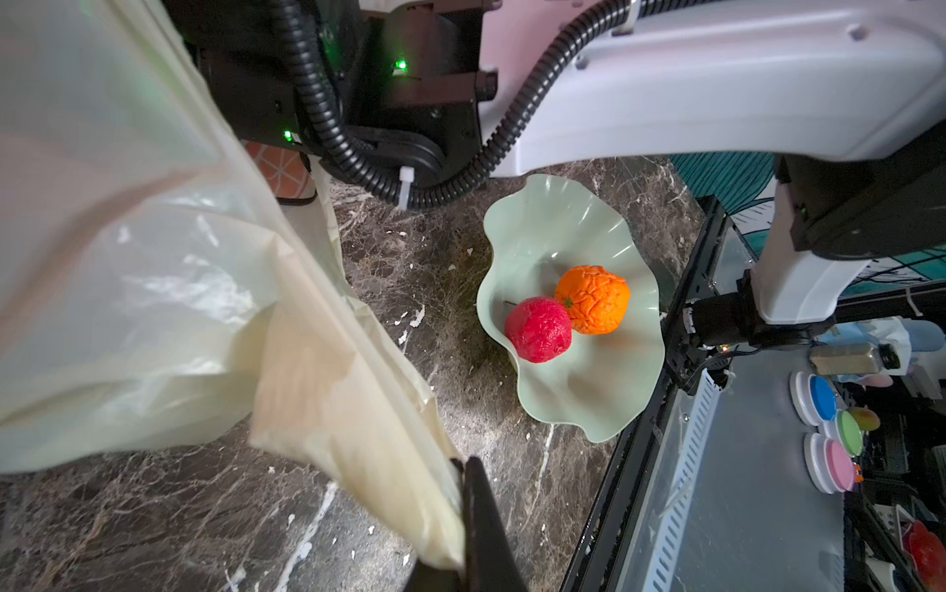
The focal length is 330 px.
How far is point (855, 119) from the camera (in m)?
0.121
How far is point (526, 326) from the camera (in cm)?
28.0
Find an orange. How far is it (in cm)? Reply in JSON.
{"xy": [592, 292], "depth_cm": 31.2}
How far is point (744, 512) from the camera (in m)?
0.437
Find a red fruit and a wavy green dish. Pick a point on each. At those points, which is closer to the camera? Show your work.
Red fruit: pixel (537, 323), depth ≈ 27.8 cm
Wavy green dish: pixel (553, 229), depth ≈ 35.3 cm
Comparison: 27.8 < 35.3
Closer: red fruit
